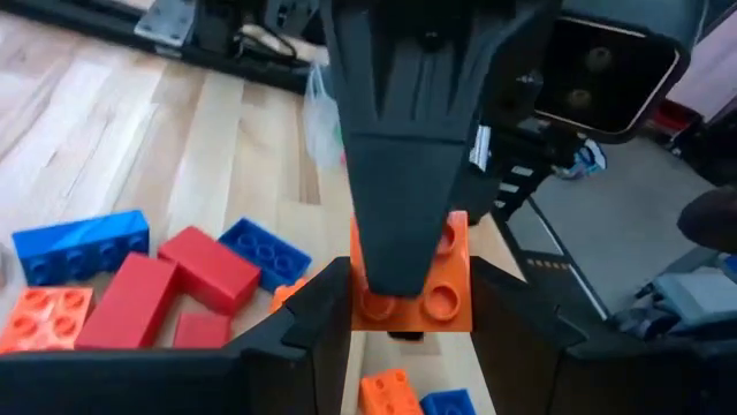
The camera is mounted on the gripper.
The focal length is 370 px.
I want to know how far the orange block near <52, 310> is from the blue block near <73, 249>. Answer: 36 mm
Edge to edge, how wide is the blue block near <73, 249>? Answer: 36 mm
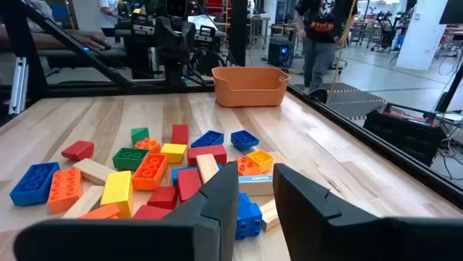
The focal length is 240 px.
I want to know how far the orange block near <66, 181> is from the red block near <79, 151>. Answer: 78 mm
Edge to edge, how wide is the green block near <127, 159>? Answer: 45 mm
